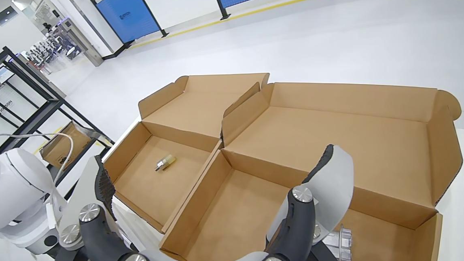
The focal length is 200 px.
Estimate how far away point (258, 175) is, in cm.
39.2
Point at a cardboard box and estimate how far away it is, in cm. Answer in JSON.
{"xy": [181, 119], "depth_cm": 54.6}
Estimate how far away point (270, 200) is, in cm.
35.5
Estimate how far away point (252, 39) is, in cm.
219.9
